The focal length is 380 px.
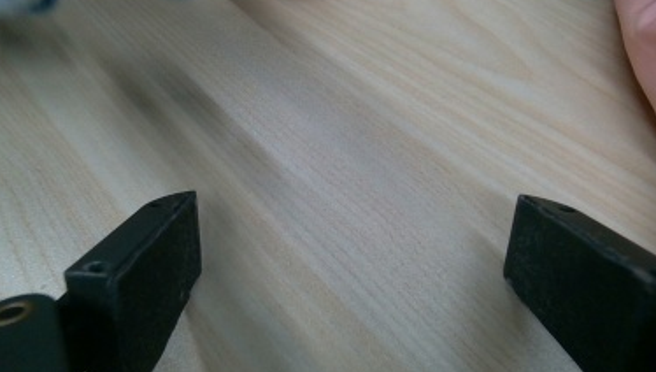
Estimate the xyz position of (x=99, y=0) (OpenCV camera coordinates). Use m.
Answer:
(-0.095, -0.077, 0.153)

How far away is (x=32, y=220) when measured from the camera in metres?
0.107

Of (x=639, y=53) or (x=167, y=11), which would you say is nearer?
(x=639, y=53)

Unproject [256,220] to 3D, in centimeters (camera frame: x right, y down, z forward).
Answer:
(-2.0, 1.0, 10.9)

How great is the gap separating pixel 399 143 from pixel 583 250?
0.063 metres

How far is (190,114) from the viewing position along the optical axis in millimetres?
126

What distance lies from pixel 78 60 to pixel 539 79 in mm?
168

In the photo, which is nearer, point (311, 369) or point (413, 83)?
point (311, 369)

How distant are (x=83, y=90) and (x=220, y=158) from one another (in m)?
0.059

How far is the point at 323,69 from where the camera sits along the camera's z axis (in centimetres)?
13.7

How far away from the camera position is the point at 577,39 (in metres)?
0.148

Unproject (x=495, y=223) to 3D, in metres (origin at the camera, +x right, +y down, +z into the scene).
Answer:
(0.048, 0.011, 0.111)

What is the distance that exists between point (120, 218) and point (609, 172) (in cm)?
14.8

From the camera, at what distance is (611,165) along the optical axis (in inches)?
4.76

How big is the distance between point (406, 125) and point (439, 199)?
0.091 feet

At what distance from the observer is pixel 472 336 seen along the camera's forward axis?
0.096 m

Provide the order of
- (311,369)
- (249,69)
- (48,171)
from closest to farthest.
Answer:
(311,369), (48,171), (249,69)

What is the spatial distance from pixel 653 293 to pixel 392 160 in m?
0.072

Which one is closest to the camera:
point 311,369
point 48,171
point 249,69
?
point 311,369

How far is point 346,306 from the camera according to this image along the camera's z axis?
98 mm

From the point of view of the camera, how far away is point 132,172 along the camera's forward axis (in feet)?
0.378

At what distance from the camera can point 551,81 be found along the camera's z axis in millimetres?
137

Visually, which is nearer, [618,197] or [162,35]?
[618,197]
